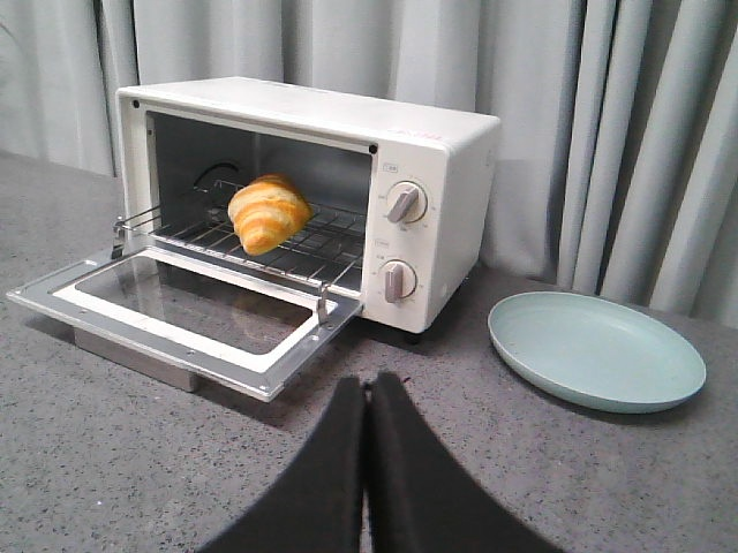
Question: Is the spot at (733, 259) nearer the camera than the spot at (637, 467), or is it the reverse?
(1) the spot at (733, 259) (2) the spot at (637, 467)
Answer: 2

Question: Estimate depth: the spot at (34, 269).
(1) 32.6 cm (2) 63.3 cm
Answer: 2

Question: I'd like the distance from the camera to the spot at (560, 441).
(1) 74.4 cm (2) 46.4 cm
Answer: 2

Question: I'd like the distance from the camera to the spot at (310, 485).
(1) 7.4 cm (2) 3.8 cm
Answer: 1

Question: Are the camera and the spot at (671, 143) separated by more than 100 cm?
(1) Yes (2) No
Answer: 2

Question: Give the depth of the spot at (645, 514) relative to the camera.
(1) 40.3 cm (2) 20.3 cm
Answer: 1

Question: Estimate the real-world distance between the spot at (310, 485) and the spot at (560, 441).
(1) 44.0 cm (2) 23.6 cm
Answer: 1

